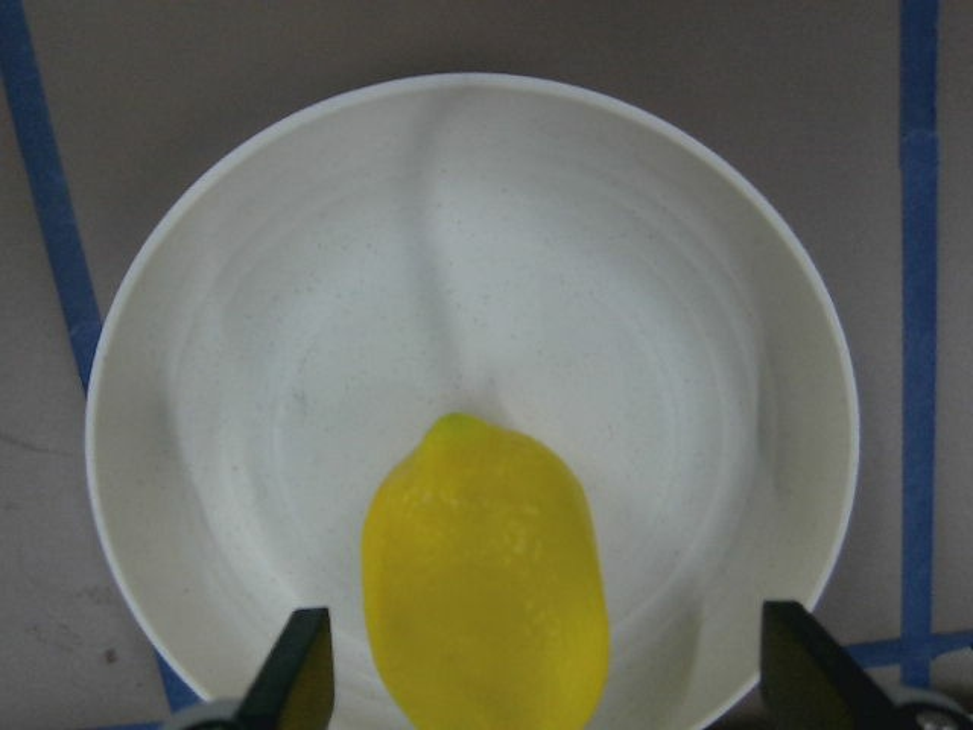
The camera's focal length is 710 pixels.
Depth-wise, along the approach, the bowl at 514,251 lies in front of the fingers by 4.1 cm.
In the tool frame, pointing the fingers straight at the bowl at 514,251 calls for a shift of 0.5 cm left and 8.4 cm up.
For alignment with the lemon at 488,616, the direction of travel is left.
